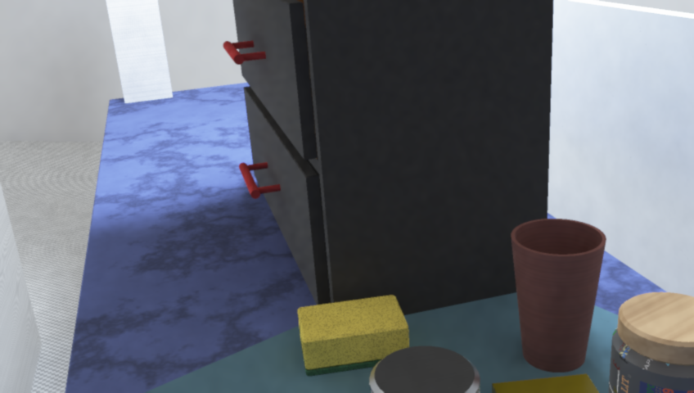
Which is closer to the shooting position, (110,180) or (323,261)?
(323,261)

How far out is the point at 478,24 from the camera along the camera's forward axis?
0.631 metres

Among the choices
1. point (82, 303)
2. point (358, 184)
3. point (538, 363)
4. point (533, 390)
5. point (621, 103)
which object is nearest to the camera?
point (533, 390)

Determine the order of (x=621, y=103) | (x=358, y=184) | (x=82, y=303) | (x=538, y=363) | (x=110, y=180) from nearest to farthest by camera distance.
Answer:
(x=538, y=363), (x=358, y=184), (x=82, y=303), (x=621, y=103), (x=110, y=180)

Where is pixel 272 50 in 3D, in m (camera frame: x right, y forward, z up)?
(-0.076, 0.731, 0.148)

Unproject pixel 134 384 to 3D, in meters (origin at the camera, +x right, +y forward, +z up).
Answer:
(-0.187, 0.638, -0.166)

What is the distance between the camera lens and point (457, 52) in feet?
2.082

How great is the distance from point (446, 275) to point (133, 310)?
330 millimetres

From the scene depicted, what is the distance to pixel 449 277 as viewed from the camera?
0.709 m

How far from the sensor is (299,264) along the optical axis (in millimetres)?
785

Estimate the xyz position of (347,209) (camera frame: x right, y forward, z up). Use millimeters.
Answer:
(0, 656, -12)

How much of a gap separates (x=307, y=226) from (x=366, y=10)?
8.32 inches

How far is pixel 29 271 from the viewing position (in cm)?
239.7

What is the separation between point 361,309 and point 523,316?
14.3 cm

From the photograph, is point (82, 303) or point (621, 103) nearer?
point (82, 303)

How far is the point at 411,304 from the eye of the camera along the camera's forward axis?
70.8 centimetres

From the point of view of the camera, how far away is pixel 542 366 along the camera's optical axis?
1.994ft

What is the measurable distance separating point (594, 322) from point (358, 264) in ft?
0.744

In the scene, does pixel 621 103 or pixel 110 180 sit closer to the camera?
pixel 621 103

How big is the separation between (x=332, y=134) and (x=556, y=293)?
22.8 cm

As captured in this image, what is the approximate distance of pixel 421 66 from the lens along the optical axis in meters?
0.630

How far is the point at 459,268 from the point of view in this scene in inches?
27.90

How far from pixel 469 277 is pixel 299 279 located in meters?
0.196
